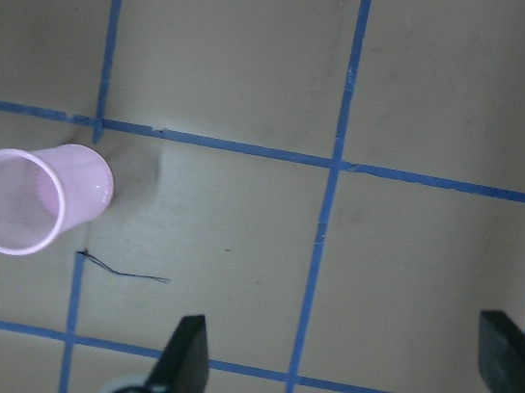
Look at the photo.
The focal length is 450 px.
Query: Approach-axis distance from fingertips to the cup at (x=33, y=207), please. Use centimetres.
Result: 28.2
